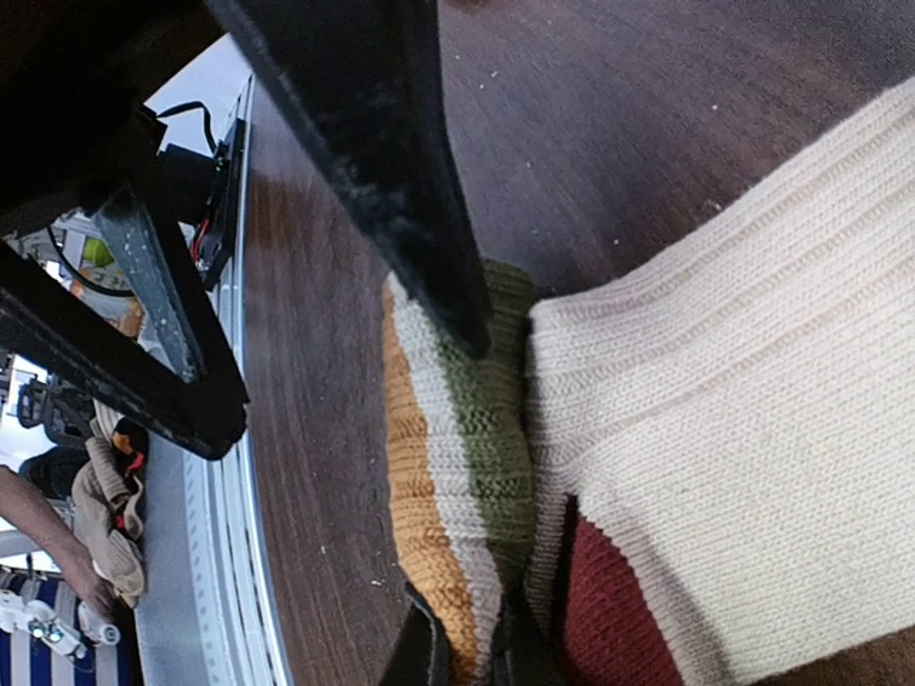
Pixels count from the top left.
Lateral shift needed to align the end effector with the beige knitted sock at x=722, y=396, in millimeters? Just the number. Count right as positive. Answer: 40
